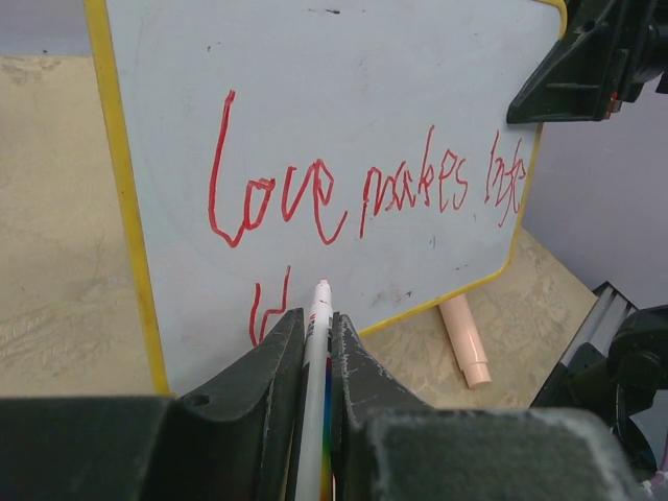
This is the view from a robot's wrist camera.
Operator: Along the camera's optical axis, how much farther is pixel (x=48, y=311) than pixel (x=363, y=174)? [centimetres] A rough figure will do. Digits only.
Robot: 11
Operator: Which object has the greater depth, pixel (x=401, y=379) or pixel (x=540, y=160)?
Robot: pixel (x=540, y=160)
Operator: What's the straight distance from pixel (x=363, y=174) over to pixel (x=203, y=91)? [centimetres] A rough figure will do. Digits only.
Robot: 9
Operator: how far past pixel (x=203, y=91) is pixel (x=388, y=51), depth-wise
[centimetres] A rough figure will do. Digits only.
Robot: 5
Operator: Please tell me the depth of pixel (x=503, y=95) as seen from the camera. [centimetres] A rough figure will do. Digits only.
Robot: 27
